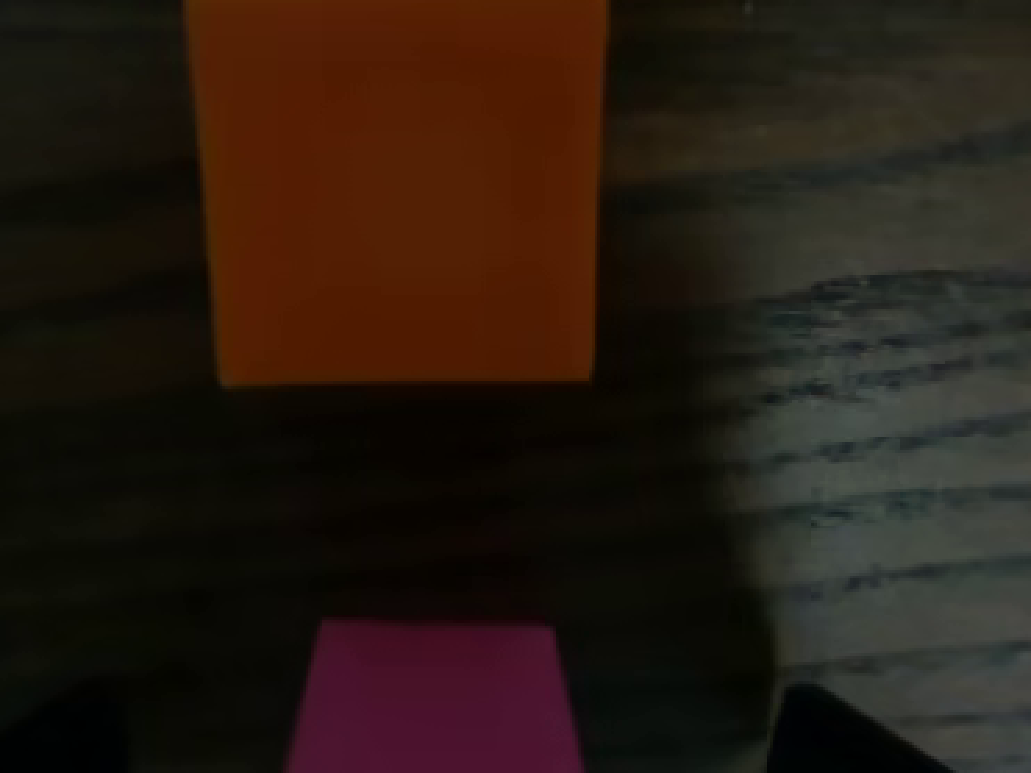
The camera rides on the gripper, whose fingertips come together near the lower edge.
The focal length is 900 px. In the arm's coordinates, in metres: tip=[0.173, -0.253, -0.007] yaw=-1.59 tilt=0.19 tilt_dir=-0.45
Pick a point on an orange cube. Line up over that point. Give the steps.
Orange cube: pixel (396, 173)
Going straight down, the gripper lands at: (438, 738)
Gap right in the picture ≈ -0.003 m
Gap up in the picture ≈ 0.060 m
Picture right, in the arm's axes = (cos(yaw), sin(yaw)) = (cos(-1.59), sin(-1.59)) = (-0.019, -1.000)
Picture up, in the arm's axes = (-sin(yaw), cos(yaw)) = (1.000, -0.019)
Move = gap right · picture right + gap up · picture up = -0.003 · (-0.019, -1.000) + 0.060 · (1.000, -0.019) = (0.060, 0.002) m
New position = tip + move = (0.173, -0.253) + (0.060, 0.002) = (0.233, -0.251) m
Length of the move = √(0.060² + 0.002²) = 0.060 m
Already lined up (within 0.02 m)? 0.060 ≥ 0.02, so no
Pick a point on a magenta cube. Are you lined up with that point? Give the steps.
Magenta cube: pixel (432, 752)
Going straight down, the gripper lands at: (438, 738)
Gap right in the picture ≈ 0.000 m
Gap up in the picture ≈ 0.011 m
Picture right, in the arm's axes = (cos(yaw), sin(yaw)) = (cos(-1.59), sin(-1.59)) = (-0.019, -1.000)
Picture up, in the arm's axes = (-sin(yaw), cos(yaw)) = (1.000, -0.019)
Move = gap right · picture right + gap up · picture up = 0.000 · (-0.019, -1.000) + 0.011 · (1.000, -0.019) = (0.011, 0.000) m
New position = tip + move = (0.173, -0.253) + (0.011, 0.000) = (0.184, -0.253) m
Length of the move = √(0.011² + 0.000²) = 0.011 m
Lined up (within 0.02 m)? 0.011 < 0.02, so yes
